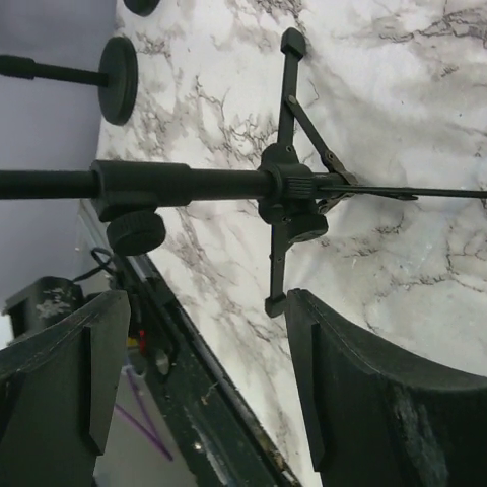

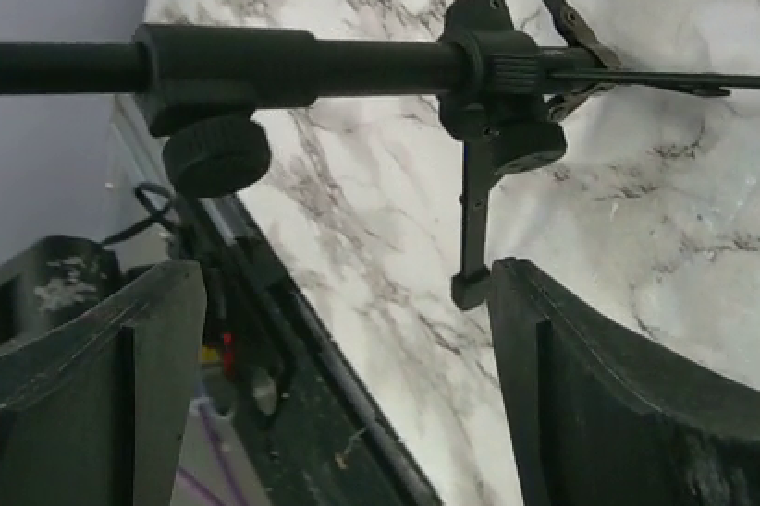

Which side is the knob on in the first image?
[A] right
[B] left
B
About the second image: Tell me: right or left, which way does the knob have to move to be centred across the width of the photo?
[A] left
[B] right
B
